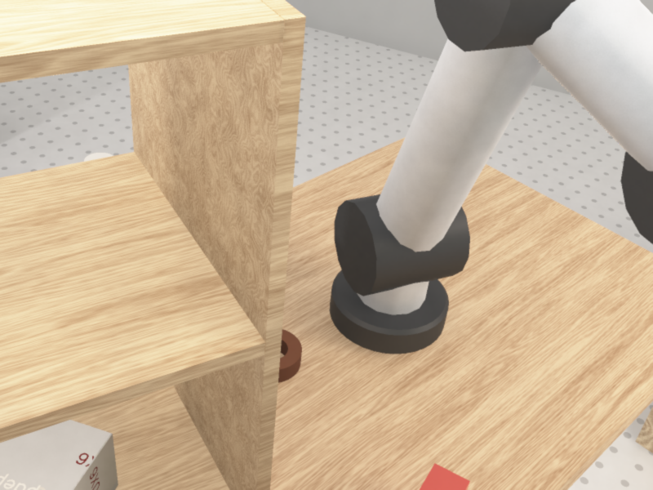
How far does the surface at (382, 354) sit from the surface at (415, 473)? Give it in inches. 5.9
Seen from the camera, which is farther off, the surface at (415, 473) or the surface at (14, 208)? surface at (415, 473)
The surface at (296, 216) and the surface at (443, 478): distance? Give it in inches. 17.7
How long would a straight line from the surface at (33, 165) to the surface at (84, 429) be? Give it in inches. 71.8
Which object has the greater depth, the surface at (33, 165) or the surface at (382, 354)? surface at (33, 165)
Given the surface at (296, 216) and the surface at (443, 478), return the one closer to the camera. surface at (443, 478)
What depth would a depth sensor at the camera report for the surface at (84, 429)? Give it in inches. 24.9
